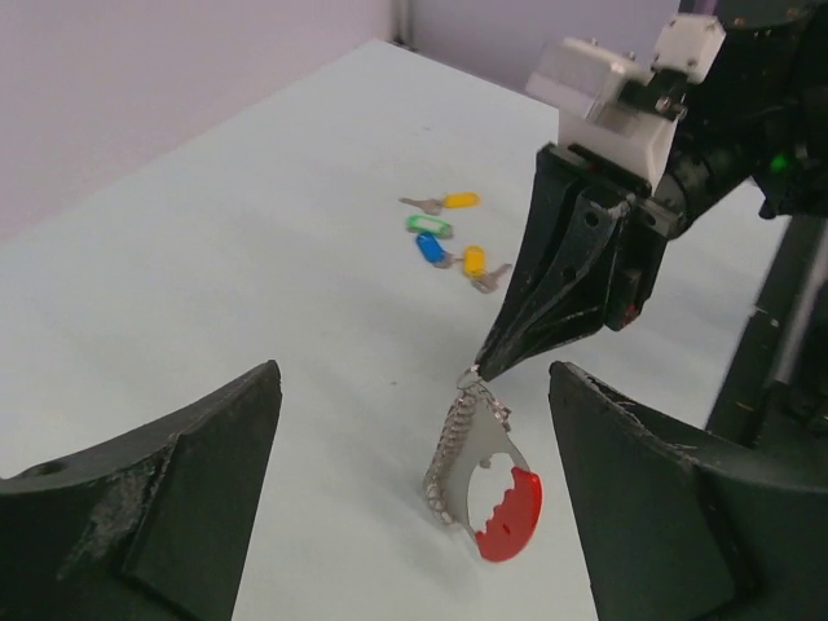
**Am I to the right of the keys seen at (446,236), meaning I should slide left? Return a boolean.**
false

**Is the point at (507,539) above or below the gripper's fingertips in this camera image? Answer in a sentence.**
In the camera image, the point at (507,539) is below the gripper's fingertips.

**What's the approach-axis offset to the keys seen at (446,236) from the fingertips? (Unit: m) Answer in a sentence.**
Measured along the approach axis, the fingertips are short of the keys seen at (446,236) by 0.360 metres.

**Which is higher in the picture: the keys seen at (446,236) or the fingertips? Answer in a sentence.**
In the picture, the keys seen at (446,236) appears higher than the fingertips.

